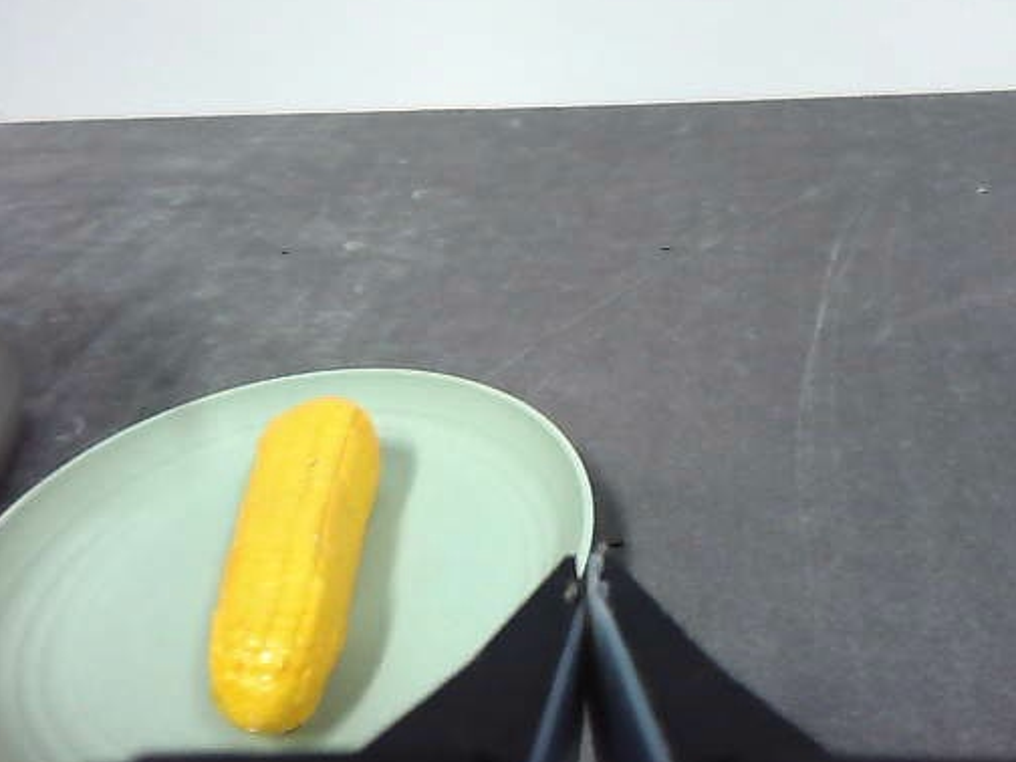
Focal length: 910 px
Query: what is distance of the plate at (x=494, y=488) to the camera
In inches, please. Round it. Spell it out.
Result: thirteen inches
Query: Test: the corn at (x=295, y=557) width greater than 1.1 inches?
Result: yes
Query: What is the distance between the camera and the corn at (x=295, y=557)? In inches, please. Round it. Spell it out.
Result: ten inches
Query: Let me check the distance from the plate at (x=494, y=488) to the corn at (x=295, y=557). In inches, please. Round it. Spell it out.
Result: three inches
